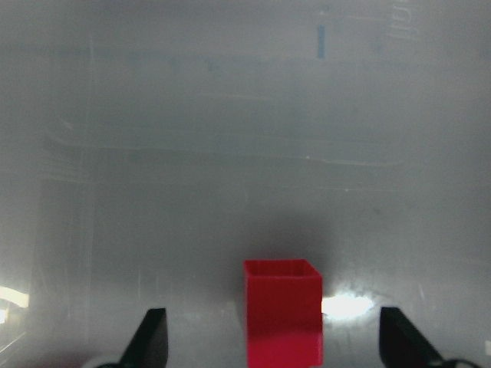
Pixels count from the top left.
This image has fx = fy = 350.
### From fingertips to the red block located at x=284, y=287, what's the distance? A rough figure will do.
approx 1 inch

